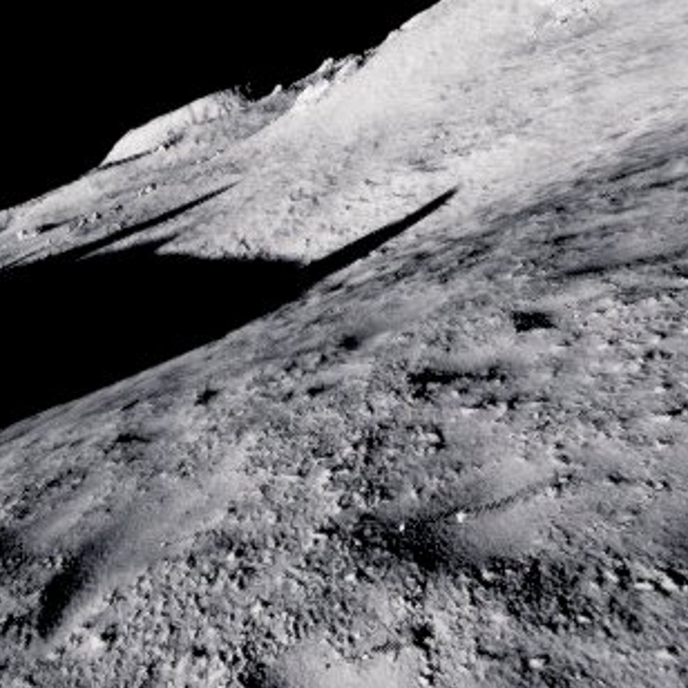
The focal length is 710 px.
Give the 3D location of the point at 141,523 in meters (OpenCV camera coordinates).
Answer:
(-1.54, 1.34, 5.38)

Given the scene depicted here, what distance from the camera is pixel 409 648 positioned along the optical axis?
9.97 feet

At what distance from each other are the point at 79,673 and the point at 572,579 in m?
2.57

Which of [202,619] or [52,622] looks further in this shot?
[52,622]

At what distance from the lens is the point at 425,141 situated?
48120 mm

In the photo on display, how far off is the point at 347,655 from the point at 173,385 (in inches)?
334

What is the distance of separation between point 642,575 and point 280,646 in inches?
62.9

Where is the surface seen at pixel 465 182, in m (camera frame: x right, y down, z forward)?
(5.96, -8.18, 35.69)

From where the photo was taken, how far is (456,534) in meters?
3.63

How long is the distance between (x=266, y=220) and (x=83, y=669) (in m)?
49.5

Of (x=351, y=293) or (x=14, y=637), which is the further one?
(x=351, y=293)

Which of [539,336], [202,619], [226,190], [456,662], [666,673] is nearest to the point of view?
[666,673]

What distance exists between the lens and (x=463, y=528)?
144 inches

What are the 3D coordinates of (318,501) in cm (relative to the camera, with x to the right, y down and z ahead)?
(-18, 97, 454)

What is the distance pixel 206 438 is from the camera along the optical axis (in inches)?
269

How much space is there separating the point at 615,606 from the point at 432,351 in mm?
3733

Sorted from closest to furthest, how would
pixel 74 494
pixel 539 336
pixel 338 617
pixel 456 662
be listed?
pixel 456 662, pixel 338 617, pixel 539 336, pixel 74 494

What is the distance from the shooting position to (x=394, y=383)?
6.04 m

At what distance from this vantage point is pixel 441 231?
25.8 metres

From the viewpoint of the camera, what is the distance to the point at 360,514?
418 cm

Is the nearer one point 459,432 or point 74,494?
point 459,432

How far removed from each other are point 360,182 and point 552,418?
45361mm

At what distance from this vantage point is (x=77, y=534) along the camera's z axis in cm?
565
